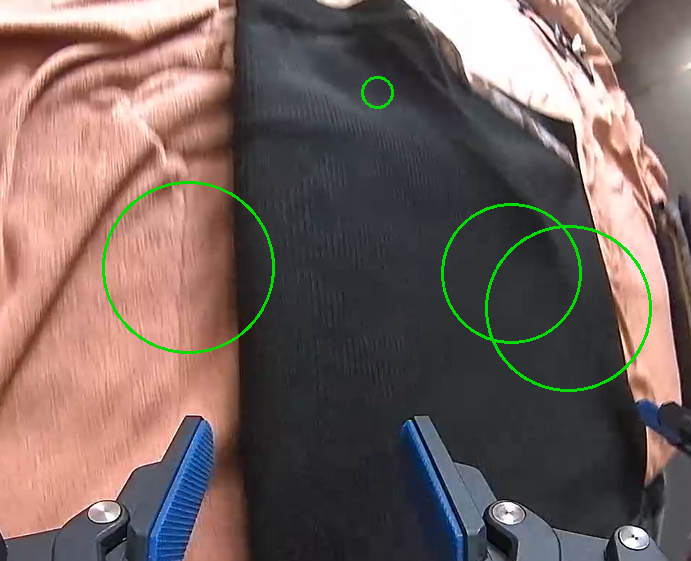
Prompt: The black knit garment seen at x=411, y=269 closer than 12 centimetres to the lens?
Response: no

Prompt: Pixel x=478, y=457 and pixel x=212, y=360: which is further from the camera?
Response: pixel x=478, y=457

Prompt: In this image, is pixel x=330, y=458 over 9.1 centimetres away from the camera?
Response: yes

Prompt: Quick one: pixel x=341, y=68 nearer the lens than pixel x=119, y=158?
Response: no

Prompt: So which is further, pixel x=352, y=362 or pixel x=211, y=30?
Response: pixel x=211, y=30

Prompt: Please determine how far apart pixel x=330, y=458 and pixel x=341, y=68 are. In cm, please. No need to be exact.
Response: 18 centimetres

